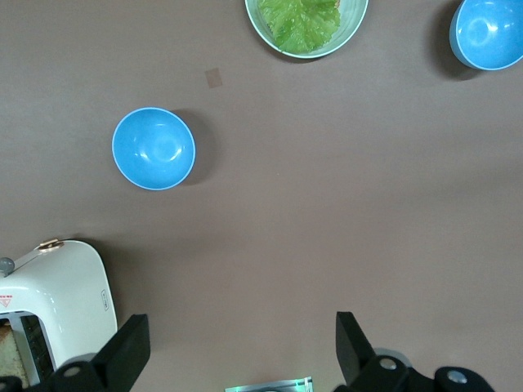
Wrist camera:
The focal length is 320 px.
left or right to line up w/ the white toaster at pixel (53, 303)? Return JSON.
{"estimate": "left"}
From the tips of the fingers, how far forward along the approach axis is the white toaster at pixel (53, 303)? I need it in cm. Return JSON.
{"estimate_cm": 29.8}
